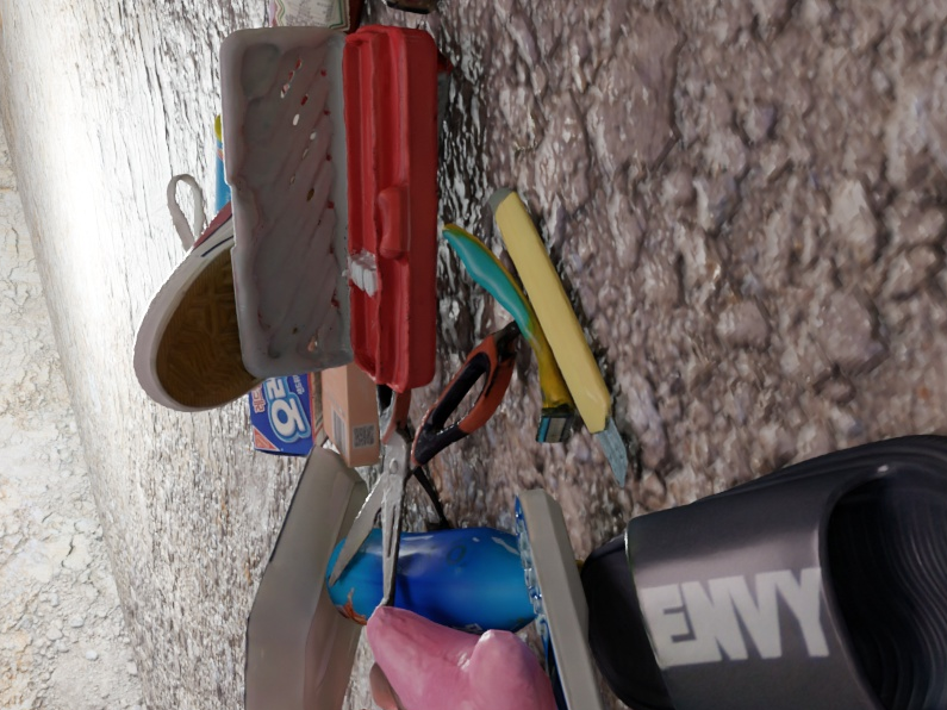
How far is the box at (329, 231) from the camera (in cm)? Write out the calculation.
Opposite edges: (324, 27), (324, 369)
Physical size across the view ≈ 19.2 cm
Size in pixels = 369 - 27 = 342 px
Focal length ≈ 1090 px
Distance = focal length × physical size / size in pixels = 1090 × 19.2 / 342 = 61.2 cm
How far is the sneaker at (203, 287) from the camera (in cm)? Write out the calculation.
Opposite edges: (174, 175), (221, 406)
Physical size across the view ≈ 15.4 cm
Size in pixels = √((221 - 174)² + (406 - 175)²) = 236 px
Distance = focal length × physical size / size in pixels = 1090 × 15.4 / 236 = 71.1 cm
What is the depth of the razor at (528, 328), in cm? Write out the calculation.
Opposite edges: (460, 226), (560, 443)
Physical size across the view ≈ 12.5 cm
Size in pixels = √((560 - 460)² + (443 - 226)²) = 239 px
Distance = focal length × physical size / size in pixels = 1090 × 12.5 / 239 = 57.0 cm
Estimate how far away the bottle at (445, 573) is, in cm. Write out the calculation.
Opposite edges: (328, 586), (528, 586)
Physical size across the view ≈ 11.9 cm
Size in pixels = 528 - 328 = 200 px
Distance = focal length × physical size / size in pixels = 1090 × 11.9 / 200 = 64.9 cm
